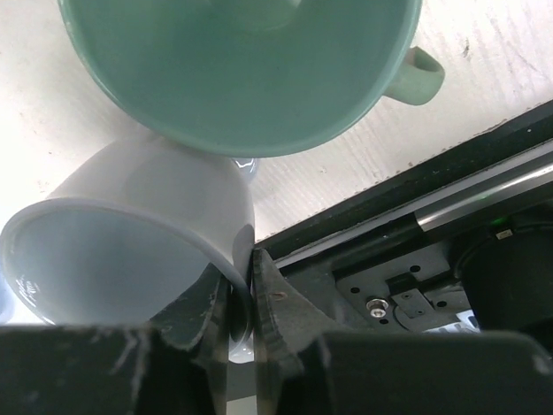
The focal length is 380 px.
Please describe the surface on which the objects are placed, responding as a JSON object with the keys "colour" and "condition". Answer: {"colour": "off-white", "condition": "scuffed"}
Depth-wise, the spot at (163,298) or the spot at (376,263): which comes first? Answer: The spot at (163,298)
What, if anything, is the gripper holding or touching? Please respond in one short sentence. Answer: The gripper is grasping the rim of a white cup.
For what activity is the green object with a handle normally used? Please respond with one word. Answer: Drinking
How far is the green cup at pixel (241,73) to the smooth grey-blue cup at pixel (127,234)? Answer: 8.0 cm
